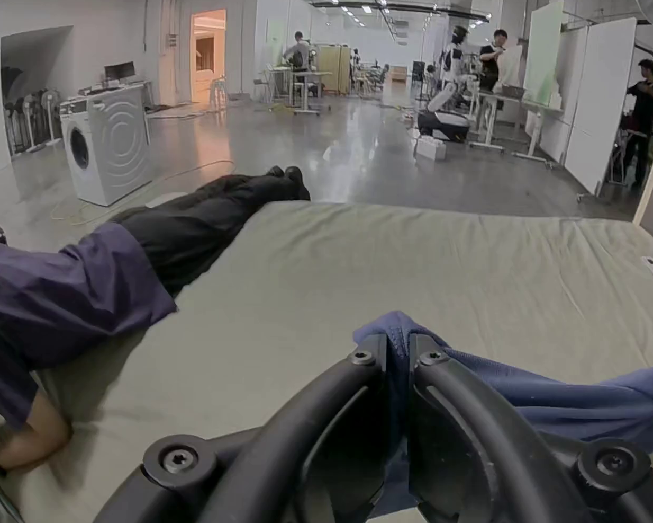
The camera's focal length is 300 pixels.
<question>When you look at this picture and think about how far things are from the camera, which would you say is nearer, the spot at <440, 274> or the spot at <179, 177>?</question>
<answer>the spot at <440, 274></answer>
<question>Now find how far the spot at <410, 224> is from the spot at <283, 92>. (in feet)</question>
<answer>approx. 20.4ft</answer>
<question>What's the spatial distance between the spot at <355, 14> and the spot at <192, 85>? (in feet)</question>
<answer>approx. 13.8ft</answer>
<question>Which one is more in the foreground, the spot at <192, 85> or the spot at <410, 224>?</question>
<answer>the spot at <410, 224></answer>
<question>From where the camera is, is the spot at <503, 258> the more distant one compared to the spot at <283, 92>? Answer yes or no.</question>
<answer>no</answer>
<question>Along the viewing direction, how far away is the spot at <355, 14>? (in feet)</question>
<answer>approx. 17.5ft</answer>
